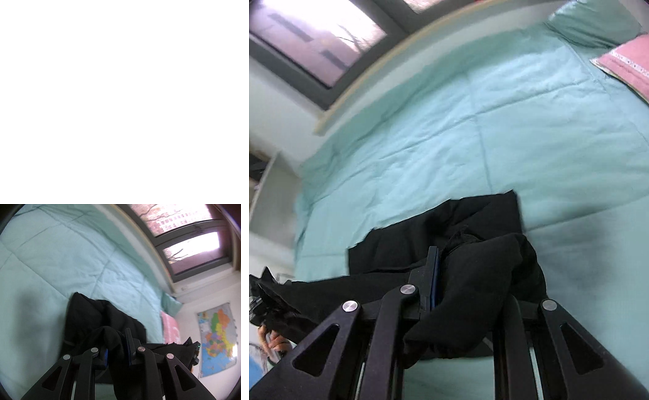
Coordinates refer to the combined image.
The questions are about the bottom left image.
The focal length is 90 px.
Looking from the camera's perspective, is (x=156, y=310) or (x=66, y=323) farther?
(x=156, y=310)

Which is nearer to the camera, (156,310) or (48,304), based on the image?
(48,304)

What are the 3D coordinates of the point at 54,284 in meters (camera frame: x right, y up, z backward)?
(-0.209, 0.076, -0.247)

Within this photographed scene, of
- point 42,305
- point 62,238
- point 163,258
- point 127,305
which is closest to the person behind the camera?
point 42,305

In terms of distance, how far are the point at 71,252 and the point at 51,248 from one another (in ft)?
0.309

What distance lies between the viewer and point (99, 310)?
0.336 meters

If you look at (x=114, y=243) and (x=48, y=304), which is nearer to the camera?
(x=48, y=304)

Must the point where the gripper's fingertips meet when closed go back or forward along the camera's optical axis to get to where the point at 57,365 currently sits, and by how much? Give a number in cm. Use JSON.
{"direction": "back", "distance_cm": 7.9}

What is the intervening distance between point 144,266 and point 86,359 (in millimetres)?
903

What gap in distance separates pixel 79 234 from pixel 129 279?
0.442 metres

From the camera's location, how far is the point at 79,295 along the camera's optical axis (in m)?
0.301

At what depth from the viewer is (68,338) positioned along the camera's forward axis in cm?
22.8

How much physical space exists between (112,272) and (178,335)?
3.335 feet

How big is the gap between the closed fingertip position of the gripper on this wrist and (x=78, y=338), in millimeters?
170

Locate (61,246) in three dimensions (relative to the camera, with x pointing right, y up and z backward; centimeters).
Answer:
(-24.0, 25.5, -27.3)

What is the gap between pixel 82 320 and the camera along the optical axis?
27.9 cm

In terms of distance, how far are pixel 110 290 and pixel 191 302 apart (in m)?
1.195

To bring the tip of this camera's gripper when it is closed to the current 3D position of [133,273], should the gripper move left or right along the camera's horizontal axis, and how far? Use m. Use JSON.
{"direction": "right", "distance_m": 0.110}

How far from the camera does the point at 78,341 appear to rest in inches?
9.37

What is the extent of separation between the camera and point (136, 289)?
681mm

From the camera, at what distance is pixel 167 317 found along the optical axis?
3.228 ft

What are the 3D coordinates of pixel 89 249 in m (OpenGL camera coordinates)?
(-0.148, 0.296, -0.393)

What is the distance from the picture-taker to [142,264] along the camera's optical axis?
0.780 metres

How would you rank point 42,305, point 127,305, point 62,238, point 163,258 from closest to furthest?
point 42,305
point 62,238
point 127,305
point 163,258

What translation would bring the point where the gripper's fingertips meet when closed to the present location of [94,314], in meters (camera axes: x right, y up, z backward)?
(-0.086, 0.011, -0.187)

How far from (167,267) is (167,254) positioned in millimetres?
170

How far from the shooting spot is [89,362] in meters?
0.061
